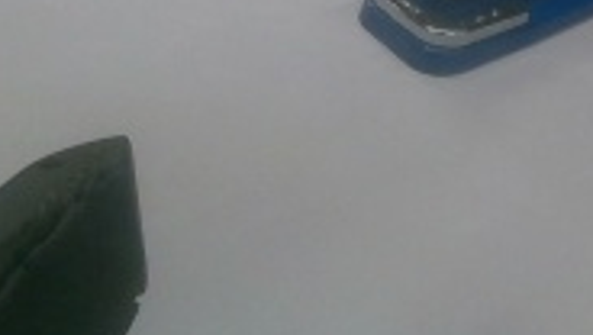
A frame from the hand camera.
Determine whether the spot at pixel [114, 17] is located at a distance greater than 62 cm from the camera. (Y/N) N
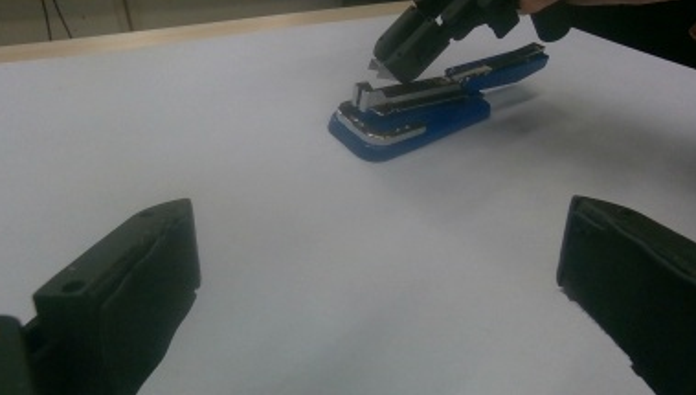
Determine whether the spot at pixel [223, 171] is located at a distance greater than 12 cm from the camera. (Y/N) Y
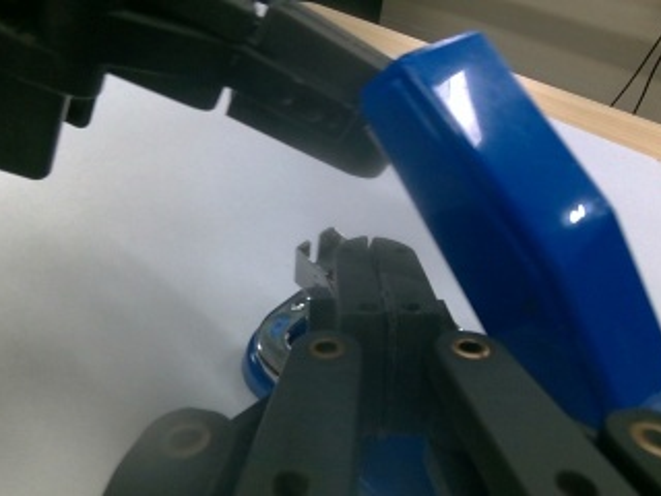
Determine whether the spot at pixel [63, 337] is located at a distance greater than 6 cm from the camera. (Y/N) Y
